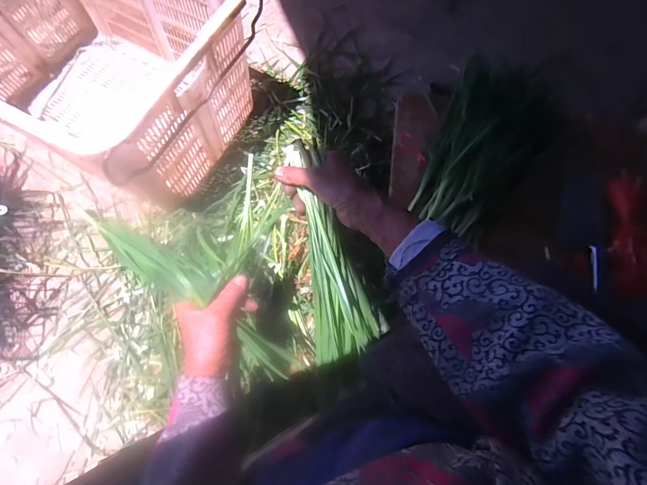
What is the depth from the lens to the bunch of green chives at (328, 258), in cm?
45.3
